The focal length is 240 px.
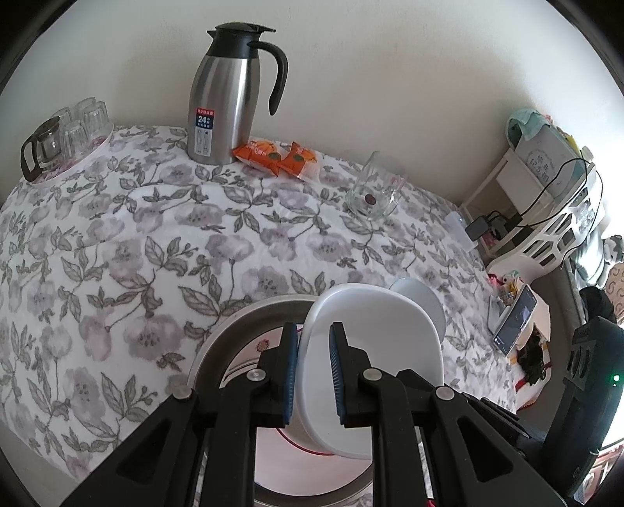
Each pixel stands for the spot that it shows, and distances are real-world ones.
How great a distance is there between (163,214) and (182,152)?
0.179 metres

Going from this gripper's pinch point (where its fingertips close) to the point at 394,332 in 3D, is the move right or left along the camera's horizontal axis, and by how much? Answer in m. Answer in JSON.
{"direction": "right", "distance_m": 0.063}

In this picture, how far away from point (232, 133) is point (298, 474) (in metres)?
0.498

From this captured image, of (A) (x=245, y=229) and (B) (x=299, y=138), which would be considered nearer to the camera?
(A) (x=245, y=229)

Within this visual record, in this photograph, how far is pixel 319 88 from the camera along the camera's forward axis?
0.419 metres

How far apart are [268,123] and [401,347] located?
1.760ft

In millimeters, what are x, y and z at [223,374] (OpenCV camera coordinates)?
(-77, 93, 186)

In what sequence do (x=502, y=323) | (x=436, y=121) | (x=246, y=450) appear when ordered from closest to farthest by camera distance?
(x=246, y=450)
(x=502, y=323)
(x=436, y=121)

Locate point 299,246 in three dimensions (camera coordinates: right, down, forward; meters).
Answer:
(-0.017, -0.034, 0.366)

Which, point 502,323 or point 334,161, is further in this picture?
point 334,161

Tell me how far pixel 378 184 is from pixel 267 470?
431mm

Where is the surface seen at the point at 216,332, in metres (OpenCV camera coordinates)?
(-0.087, 0.059, 0.202)

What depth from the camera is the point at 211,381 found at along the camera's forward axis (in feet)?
0.586

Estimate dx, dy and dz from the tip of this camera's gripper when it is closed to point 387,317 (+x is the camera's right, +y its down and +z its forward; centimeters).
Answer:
(5.5, 0.0, 3.2)

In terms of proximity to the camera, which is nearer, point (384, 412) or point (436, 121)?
point (384, 412)

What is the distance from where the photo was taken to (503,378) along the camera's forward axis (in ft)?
1.200

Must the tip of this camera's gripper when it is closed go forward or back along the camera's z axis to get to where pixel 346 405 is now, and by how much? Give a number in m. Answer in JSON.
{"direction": "back", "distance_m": 0.062}

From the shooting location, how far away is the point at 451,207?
639 millimetres

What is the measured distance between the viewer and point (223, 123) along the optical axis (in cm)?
33.7

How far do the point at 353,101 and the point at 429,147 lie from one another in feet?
0.821

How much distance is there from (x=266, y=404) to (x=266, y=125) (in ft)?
1.874

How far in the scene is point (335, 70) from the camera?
0.380 meters

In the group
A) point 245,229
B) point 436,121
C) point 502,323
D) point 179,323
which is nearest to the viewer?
point 179,323

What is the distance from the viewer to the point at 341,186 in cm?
48.1

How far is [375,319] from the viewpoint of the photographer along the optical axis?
0.537ft

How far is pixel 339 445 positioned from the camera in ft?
0.336

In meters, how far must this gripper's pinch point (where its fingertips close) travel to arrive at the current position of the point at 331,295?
0.023
